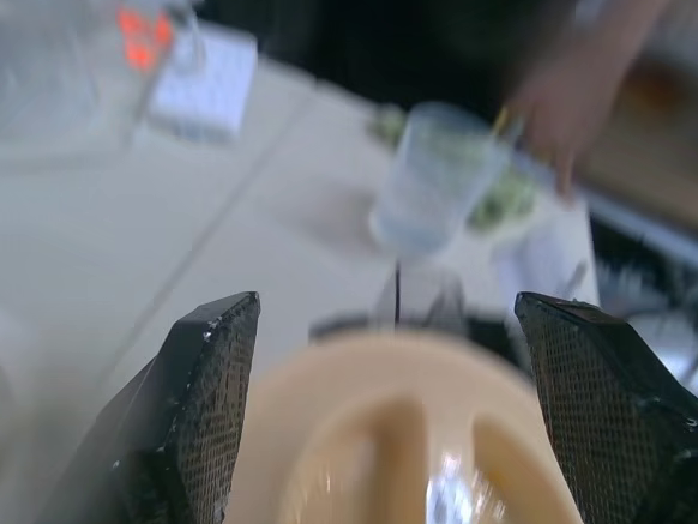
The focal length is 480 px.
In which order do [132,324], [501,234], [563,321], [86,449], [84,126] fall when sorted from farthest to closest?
1. [501,234]
2. [84,126]
3. [132,324]
4. [563,321]
5. [86,449]

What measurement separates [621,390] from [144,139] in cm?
46.8

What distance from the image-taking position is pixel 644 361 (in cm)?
6.9

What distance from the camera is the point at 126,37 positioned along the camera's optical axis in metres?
0.532

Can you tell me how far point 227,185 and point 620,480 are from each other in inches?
16.55

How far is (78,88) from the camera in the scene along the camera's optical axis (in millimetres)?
461

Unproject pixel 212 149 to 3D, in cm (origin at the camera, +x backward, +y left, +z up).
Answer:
(-47.0, 13.4, 11.1)

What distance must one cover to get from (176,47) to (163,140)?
0.146 meters

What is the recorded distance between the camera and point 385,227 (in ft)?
1.476

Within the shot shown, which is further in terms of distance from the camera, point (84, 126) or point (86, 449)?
point (84, 126)

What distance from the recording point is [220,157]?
0.465 meters

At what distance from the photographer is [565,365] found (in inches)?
3.23

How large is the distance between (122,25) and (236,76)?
0.146 meters

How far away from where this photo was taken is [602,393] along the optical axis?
0.229 feet

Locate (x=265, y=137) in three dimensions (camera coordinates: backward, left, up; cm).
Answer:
(-50.7, 8.9, 13.2)

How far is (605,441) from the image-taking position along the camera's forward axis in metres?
0.069

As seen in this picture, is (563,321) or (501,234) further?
(501,234)

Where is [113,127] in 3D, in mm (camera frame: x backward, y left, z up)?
(-446, 222, 127)

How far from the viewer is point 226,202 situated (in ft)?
1.411

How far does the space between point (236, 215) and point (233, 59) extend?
0.235 m

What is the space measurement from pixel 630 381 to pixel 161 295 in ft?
1.091

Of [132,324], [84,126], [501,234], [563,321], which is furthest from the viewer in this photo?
[501,234]
